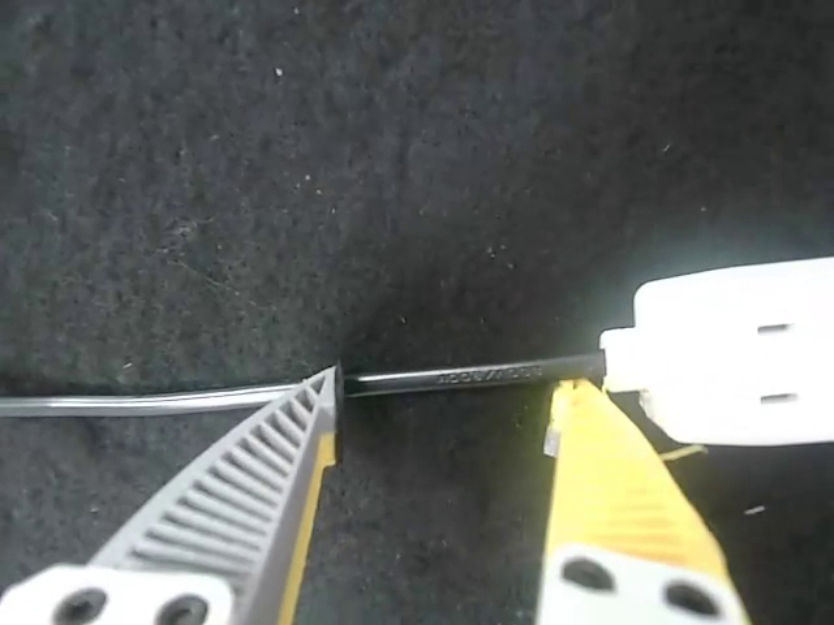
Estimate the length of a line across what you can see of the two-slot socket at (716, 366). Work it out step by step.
Actual size ≈ 3.0 cm
Opposite edges: (716, 270), (716, 444)
Apparent size = 444 − 270 = 174 px
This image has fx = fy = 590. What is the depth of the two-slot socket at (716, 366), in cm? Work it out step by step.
Depth = focal length × actual size / apparent size = 590 × 3.0 / 174 = 10.2 cm
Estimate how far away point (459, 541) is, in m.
0.13
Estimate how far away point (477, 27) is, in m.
0.11
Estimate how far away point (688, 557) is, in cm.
7.6
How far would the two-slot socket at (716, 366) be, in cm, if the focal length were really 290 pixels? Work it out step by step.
Depth = focal length × actual size / apparent size = 290 × 3.0 / 174 = 5.0 cm
